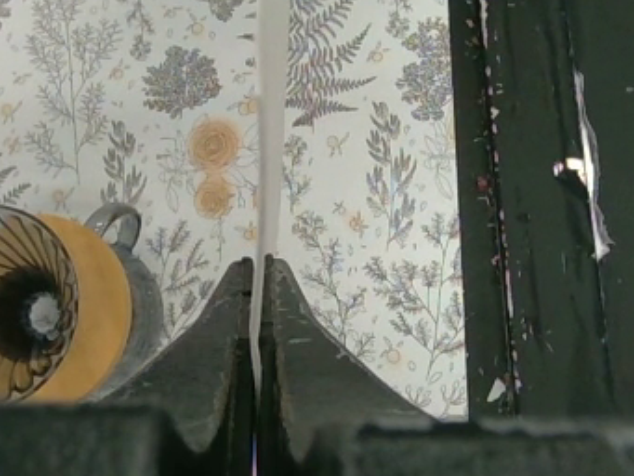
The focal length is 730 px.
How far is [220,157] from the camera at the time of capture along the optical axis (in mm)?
544

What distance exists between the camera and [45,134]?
0.560 metres

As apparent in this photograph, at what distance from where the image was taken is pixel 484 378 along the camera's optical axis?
509 millimetres

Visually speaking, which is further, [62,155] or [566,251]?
[62,155]

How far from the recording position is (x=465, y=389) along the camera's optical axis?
19.83 inches

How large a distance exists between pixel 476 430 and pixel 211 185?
51.7cm

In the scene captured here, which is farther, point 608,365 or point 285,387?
point 608,365

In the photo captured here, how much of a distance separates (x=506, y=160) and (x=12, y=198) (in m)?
0.375

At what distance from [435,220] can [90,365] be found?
255 millimetres

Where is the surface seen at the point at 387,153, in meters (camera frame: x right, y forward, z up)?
(0.050, 0.533, 0.062)

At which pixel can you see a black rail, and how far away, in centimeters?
[536,110], 52.5 centimeters

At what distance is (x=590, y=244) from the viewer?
1.664 feet

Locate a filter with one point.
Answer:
[272, 110]

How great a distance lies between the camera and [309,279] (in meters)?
0.524

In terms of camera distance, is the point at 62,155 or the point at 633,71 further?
the point at 62,155

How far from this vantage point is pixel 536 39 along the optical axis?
0.533m

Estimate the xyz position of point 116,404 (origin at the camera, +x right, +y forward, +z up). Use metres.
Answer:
(-0.010, 0.035, -0.008)

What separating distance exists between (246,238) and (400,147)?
5.14 inches

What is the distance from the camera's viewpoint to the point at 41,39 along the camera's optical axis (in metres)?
0.574
